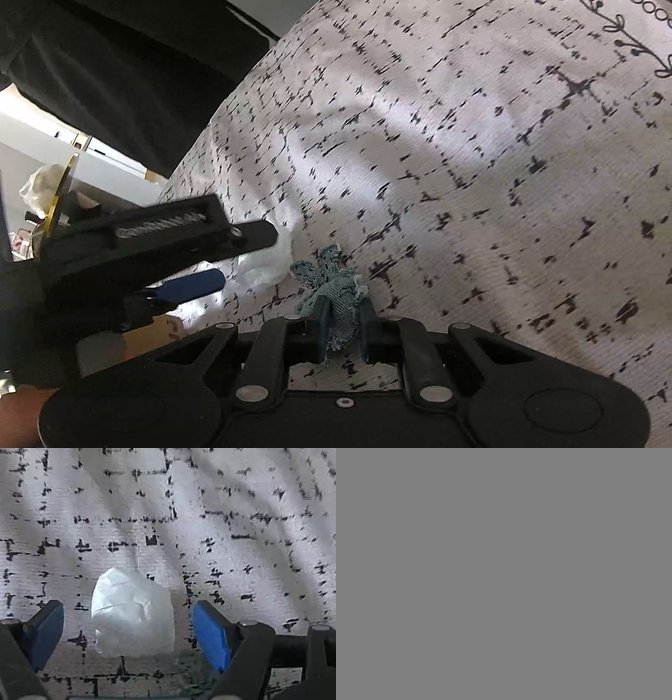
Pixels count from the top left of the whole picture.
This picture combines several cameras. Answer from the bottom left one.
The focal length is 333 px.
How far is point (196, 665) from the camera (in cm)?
17.1
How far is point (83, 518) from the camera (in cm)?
20.6
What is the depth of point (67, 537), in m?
0.20
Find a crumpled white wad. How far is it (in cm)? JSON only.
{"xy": [133, 615], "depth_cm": 16.0}
